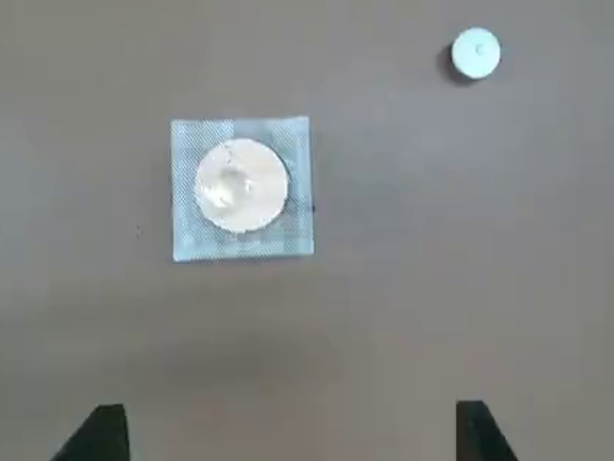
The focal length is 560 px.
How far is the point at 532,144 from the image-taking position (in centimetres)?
62.5

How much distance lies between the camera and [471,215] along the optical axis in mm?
631

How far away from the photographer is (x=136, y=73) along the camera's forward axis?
2.060ft

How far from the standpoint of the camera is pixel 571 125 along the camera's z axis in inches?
24.50

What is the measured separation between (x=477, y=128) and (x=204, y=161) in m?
0.31

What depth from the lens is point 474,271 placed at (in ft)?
2.08

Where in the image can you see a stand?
(241, 187)

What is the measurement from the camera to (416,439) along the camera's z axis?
0.65 metres

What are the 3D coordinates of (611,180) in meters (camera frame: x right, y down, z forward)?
(0.350, -0.057, 0.625)

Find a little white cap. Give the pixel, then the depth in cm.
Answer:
(474, 54), 58.6 cm

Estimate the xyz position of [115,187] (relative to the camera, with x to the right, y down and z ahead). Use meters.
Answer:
(-0.215, -0.049, 0.637)

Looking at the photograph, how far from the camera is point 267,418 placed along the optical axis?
0.65m

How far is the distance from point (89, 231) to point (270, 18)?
31.4 centimetres

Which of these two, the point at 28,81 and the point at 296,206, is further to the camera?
the point at 28,81

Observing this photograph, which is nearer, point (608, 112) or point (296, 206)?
point (296, 206)

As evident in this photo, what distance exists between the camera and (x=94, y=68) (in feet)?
2.06

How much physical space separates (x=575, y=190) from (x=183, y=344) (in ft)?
1.58

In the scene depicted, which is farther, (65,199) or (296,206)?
(65,199)

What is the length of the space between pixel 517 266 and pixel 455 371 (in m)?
0.14
